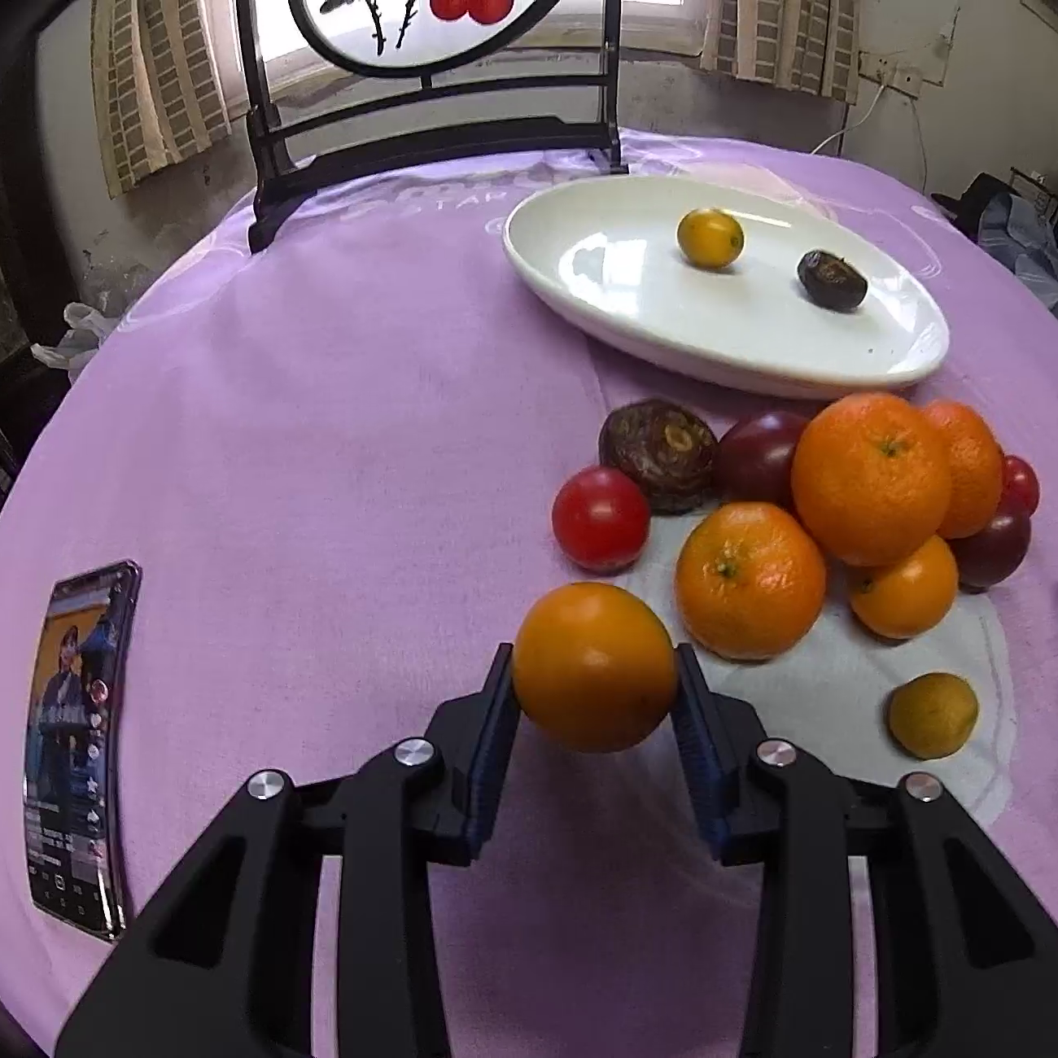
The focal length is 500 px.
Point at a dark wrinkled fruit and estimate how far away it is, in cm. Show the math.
Pixel: (657, 442)
Endpoints: (618, 408), (709, 496)
Apparent size = √((709 − 618)² + (496 − 408)²) = 127 px
Actual size ≈ 4.3 cm
Depth = focal length × actual size ÷ apparent size = 500 × 4.3 ÷ 127 = 16.9 cm
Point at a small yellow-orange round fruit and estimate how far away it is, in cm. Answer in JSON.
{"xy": [593, 670], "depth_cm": 9.7}
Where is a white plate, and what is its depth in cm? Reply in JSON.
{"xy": [593, 247], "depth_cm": 26.7}
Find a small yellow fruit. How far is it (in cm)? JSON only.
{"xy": [711, 237], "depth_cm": 24.0}
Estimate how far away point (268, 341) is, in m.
0.228
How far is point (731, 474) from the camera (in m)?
0.150
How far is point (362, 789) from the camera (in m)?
0.065
